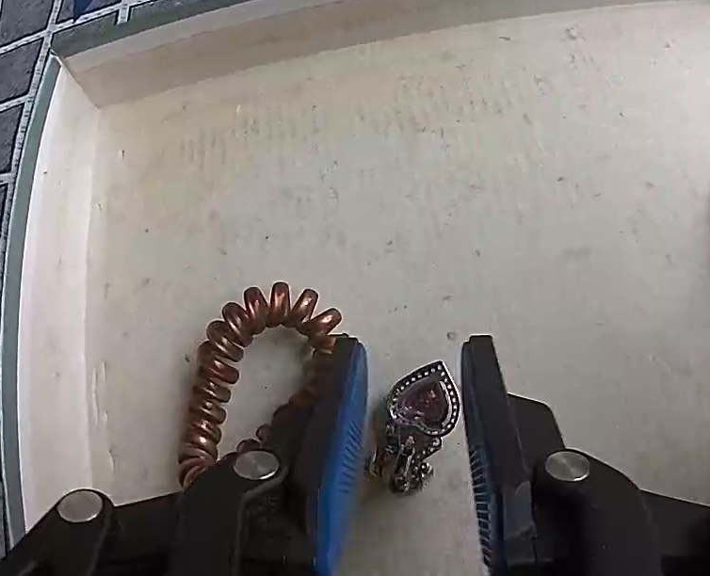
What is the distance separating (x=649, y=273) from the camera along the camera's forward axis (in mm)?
147

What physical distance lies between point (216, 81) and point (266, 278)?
78 mm

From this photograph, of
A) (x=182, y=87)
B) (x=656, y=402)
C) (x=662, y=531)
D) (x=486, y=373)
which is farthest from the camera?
(x=182, y=87)

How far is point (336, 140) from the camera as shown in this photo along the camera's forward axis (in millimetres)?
176

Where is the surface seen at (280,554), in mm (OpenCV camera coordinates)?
(-10, 35, 70)

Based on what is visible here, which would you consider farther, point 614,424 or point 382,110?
point 382,110

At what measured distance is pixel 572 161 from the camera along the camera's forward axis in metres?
0.161

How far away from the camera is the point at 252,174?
0.582 feet

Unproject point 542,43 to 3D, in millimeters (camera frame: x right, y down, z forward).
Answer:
(63, -82, 177)

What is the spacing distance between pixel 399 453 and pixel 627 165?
4.18 inches

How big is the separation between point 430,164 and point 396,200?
0.015 meters

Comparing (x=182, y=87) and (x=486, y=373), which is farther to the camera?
(x=182, y=87)

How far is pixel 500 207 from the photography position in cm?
16.0

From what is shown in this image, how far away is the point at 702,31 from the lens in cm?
16.9

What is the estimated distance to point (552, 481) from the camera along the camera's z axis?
0.246 ft

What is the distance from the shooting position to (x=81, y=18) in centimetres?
22.2

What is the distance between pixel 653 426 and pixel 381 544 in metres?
0.076

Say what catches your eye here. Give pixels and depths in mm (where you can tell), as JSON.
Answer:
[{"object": "pale tray floor", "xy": [504, 166], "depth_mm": 164}, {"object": "heart brooch", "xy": [414, 426], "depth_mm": 140}, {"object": "copper spiral hair tie", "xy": [240, 363]}]
